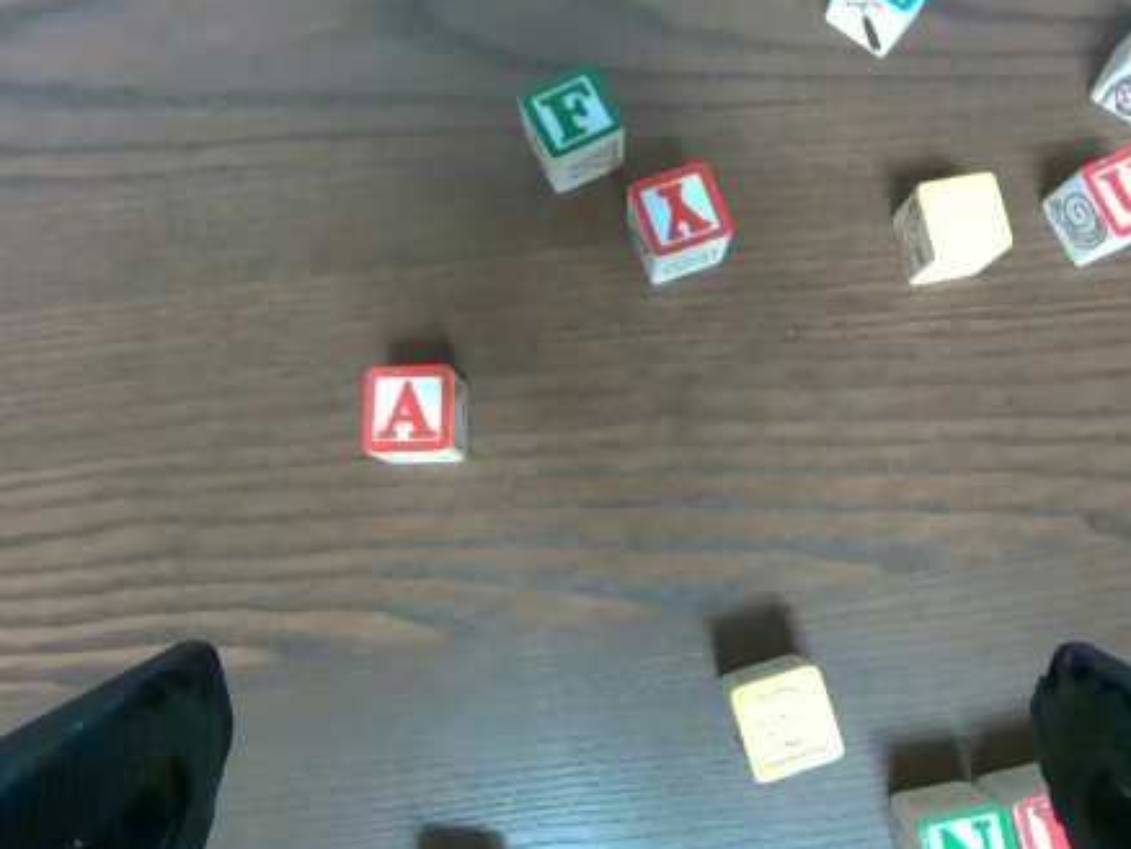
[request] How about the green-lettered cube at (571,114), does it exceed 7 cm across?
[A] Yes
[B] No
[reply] B
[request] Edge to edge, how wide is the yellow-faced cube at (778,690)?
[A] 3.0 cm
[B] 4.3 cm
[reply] A
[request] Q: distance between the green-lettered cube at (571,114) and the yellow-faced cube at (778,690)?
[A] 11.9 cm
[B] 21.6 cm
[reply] B
